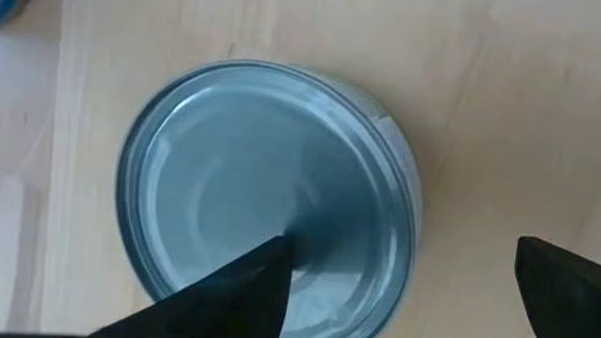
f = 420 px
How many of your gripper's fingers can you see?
Two dark gripper fingers are visible.

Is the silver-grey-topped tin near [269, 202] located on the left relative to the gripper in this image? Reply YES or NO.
YES

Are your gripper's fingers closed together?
No, they're apart.

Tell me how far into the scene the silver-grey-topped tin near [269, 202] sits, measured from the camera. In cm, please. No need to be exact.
about 10 cm

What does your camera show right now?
A round tin with a shiny blue-grey metal top sits on a light wooden surface, with two dark gripper fingers reaching in from the bottom of the view.

